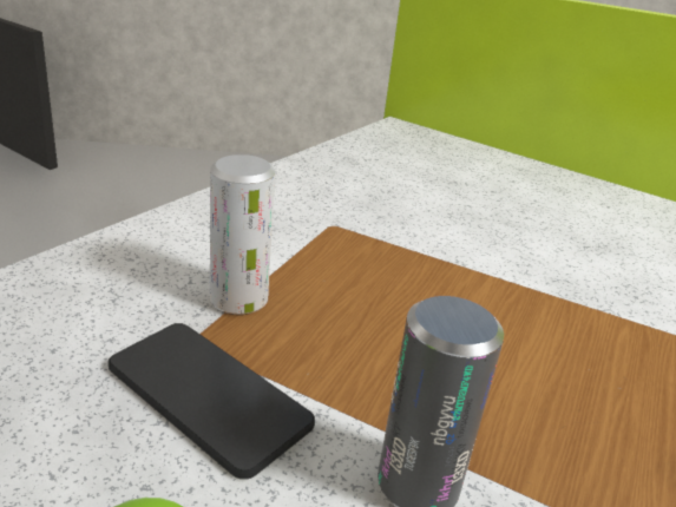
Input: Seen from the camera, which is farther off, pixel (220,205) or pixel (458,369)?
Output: pixel (220,205)
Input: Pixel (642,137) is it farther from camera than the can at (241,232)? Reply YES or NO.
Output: YES
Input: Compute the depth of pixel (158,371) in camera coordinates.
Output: 48.0 cm
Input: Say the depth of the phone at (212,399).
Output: 46.2 cm
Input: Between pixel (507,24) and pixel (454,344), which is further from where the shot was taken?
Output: pixel (507,24)
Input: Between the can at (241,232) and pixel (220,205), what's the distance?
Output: 2.8 cm
